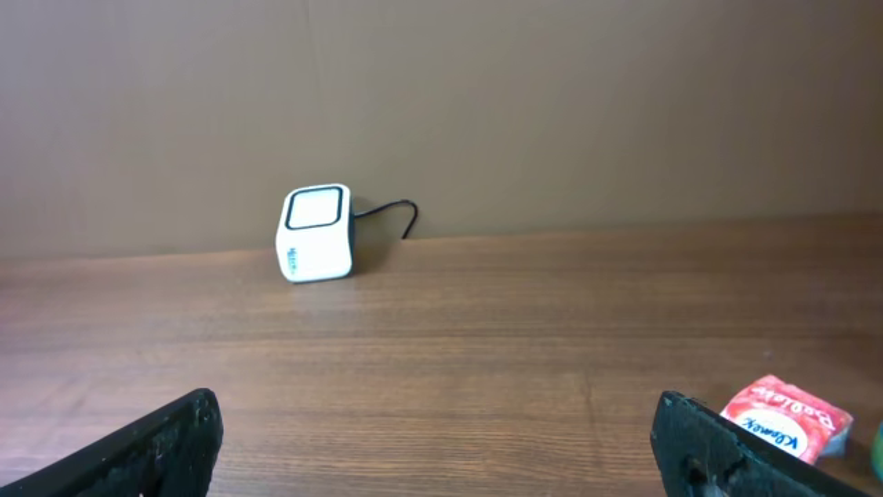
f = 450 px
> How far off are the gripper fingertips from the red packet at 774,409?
277 millimetres
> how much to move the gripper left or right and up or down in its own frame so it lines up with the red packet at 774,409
right: 204 millimetres / down: 130 millimetres
